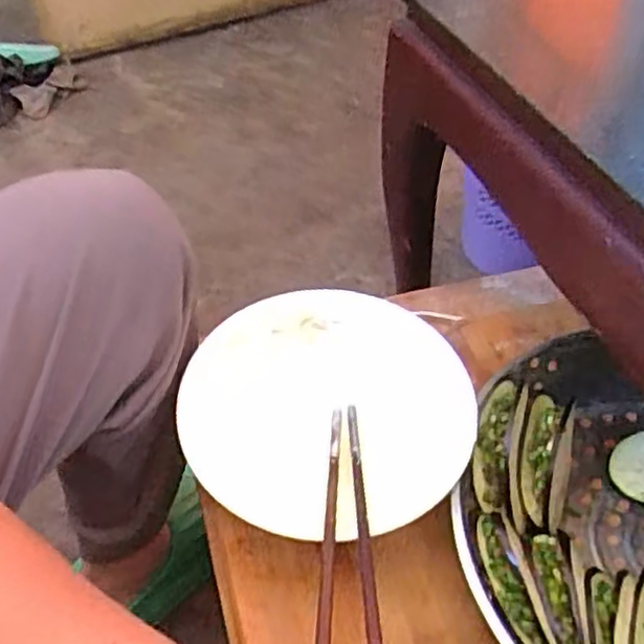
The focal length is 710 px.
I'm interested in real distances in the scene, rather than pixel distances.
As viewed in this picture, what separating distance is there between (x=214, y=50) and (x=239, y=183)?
42.8 centimetres

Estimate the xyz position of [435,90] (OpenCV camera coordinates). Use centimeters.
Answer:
(8.8, -18.0, 56.0)

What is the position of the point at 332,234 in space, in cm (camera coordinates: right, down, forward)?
(1.5, -12.8, 103.8)

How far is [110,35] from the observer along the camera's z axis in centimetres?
154.2

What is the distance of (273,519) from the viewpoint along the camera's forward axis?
41.8 centimetres

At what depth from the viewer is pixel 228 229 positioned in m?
1.14

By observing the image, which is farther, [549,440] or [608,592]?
[549,440]

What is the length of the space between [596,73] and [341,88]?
2.495 ft

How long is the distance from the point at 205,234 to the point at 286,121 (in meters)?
0.33

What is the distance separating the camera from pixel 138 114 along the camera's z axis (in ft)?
4.37

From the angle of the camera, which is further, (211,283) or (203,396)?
(211,283)

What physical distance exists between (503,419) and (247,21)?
4.728 feet

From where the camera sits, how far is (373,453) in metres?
0.46

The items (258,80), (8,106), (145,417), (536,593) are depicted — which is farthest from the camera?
(258,80)

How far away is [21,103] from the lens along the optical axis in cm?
131.3

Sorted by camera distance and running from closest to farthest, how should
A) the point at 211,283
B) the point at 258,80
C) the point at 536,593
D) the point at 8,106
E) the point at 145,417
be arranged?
the point at 536,593
the point at 145,417
the point at 211,283
the point at 8,106
the point at 258,80

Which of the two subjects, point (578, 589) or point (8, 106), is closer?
point (578, 589)

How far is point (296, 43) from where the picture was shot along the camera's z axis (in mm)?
1557

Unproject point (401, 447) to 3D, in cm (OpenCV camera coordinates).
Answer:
(5.1, 8.0, 46.0)

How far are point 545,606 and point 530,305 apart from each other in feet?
0.96

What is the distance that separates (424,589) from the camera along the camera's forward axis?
0.45 metres

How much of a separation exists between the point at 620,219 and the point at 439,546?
226mm

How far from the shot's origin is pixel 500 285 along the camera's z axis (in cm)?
68.1
